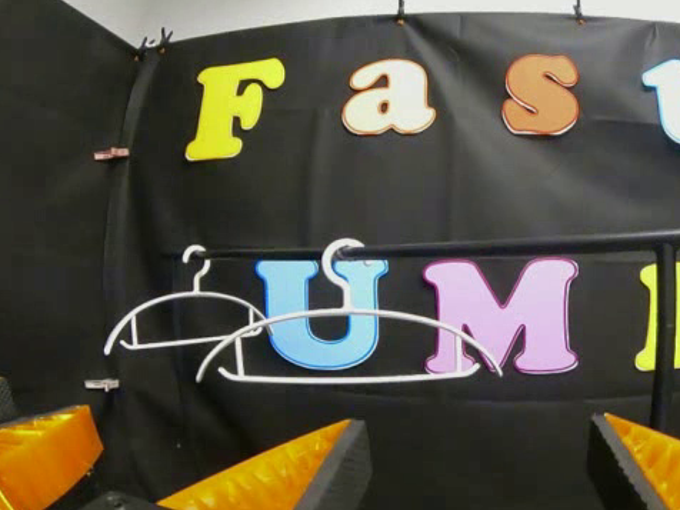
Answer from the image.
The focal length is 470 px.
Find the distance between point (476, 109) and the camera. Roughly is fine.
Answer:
104 cm
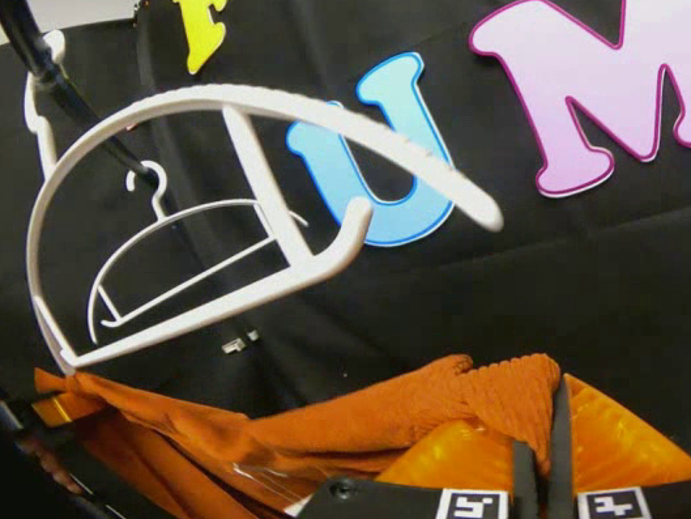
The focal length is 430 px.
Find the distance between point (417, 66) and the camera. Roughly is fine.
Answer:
53 cm
